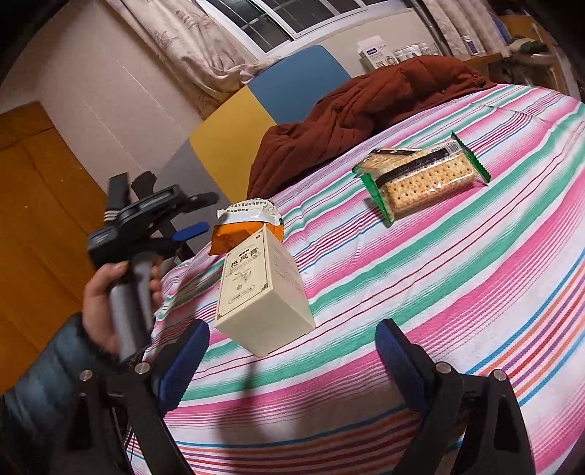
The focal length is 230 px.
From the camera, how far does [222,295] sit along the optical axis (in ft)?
0.525

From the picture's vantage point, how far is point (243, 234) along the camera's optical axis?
297 mm

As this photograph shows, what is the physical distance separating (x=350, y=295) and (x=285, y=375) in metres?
0.073

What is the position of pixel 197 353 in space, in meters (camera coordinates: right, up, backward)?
(-0.048, -0.050, -0.101)

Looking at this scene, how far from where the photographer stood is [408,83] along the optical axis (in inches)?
11.33

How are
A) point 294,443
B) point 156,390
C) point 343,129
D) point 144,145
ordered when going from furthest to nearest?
1. point 144,145
2. point 343,129
3. point 294,443
4. point 156,390

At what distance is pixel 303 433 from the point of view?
9.7 centimetres

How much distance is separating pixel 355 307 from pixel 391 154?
7.55 inches

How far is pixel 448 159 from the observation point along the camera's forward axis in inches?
5.72

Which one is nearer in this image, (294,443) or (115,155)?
(294,443)

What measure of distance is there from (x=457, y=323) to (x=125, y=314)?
0.859 ft

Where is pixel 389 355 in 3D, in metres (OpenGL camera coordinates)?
(0.048, -0.048, -0.095)

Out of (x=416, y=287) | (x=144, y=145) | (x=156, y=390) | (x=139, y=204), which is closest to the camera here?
(x=156, y=390)

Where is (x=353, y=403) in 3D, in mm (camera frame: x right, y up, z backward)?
(32, -77, -97)

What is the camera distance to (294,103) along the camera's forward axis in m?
0.756

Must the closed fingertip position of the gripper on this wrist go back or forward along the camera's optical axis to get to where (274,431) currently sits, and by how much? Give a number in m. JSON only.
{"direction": "back", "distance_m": 0.023}

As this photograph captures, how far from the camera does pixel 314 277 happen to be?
0.196 metres

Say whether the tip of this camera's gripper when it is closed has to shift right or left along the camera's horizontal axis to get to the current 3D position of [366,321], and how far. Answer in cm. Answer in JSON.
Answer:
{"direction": "right", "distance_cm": 4.6}

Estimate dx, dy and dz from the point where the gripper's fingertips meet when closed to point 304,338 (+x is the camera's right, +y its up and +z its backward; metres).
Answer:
(0.008, -0.022, -0.024)

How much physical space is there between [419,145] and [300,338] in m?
0.272

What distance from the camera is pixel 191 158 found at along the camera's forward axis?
0.925 metres

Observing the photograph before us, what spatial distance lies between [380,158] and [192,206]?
0.235 m

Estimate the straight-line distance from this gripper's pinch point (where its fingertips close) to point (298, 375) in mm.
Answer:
41

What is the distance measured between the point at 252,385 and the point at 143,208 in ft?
0.648

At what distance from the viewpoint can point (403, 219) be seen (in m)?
0.173

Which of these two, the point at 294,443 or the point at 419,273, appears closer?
the point at 294,443

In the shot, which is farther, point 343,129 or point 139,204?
point 343,129
